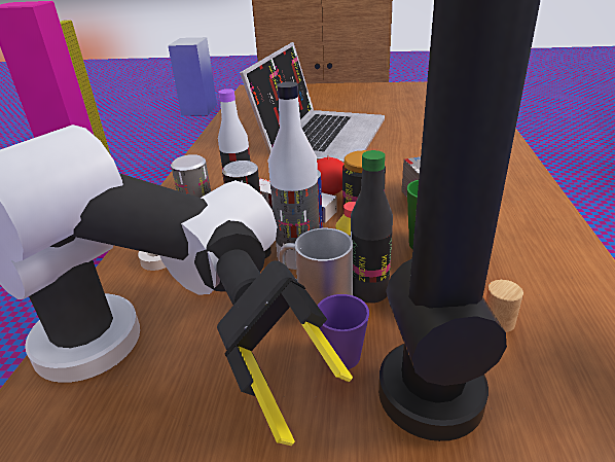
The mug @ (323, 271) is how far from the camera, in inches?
25.1 in.
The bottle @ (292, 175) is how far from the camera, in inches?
27.8 in.
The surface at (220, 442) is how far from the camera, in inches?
21.1 in.
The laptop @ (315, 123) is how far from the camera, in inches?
53.3 in.
